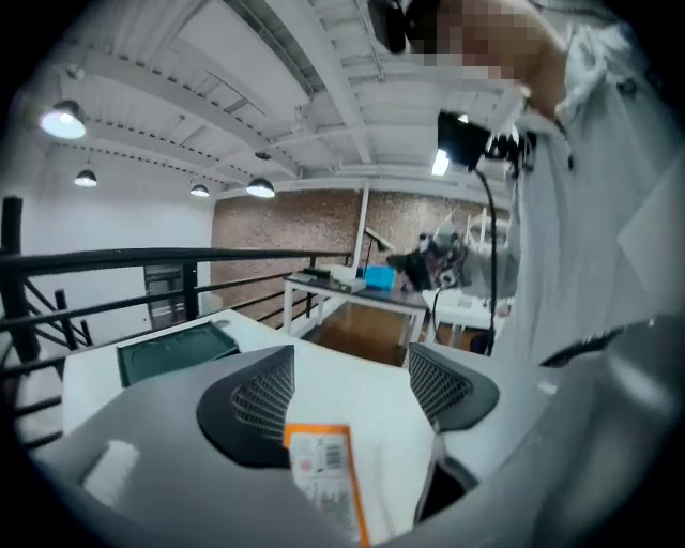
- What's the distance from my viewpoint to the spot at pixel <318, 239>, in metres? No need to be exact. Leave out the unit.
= 3.91
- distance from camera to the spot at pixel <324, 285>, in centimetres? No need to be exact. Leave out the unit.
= 133
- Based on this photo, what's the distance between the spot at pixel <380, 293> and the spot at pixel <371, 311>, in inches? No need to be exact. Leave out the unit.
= 72
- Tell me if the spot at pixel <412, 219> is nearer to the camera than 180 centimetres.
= No
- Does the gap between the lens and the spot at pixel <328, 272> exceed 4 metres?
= No
